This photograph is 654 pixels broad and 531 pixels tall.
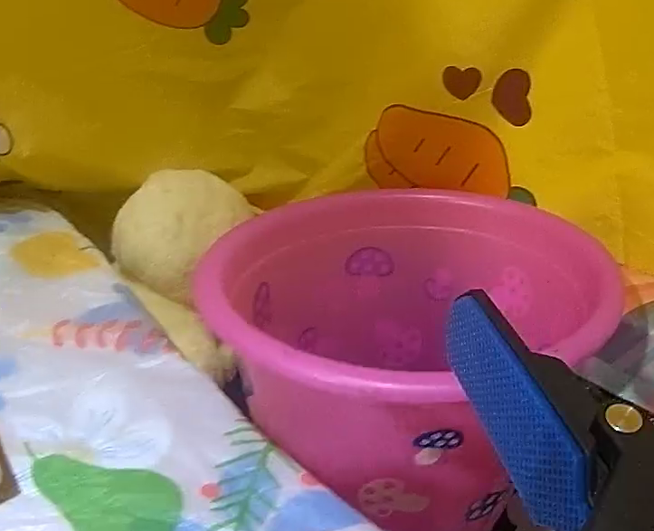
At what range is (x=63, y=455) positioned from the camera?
26.7 centimetres

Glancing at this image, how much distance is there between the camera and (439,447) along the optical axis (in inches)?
9.76

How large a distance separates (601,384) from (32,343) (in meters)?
0.41

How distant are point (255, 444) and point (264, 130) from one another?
447 millimetres

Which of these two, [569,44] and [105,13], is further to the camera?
[105,13]

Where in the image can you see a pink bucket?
(399,361)

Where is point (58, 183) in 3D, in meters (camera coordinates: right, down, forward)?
(-0.273, -0.078, 0.520)

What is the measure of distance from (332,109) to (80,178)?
0.959 ft

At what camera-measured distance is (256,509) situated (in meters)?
0.25

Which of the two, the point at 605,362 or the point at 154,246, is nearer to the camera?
the point at 605,362

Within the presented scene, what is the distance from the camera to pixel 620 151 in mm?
407

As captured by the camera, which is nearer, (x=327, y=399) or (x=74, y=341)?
(x=327, y=399)

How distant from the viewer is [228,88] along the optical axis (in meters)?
0.61

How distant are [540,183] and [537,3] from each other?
15.7 centimetres

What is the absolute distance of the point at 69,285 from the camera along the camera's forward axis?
410mm

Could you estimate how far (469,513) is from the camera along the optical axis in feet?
0.95

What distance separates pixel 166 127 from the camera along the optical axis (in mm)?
593

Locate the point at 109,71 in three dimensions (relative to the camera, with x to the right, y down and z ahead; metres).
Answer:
(-0.229, -0.204, 0.534)
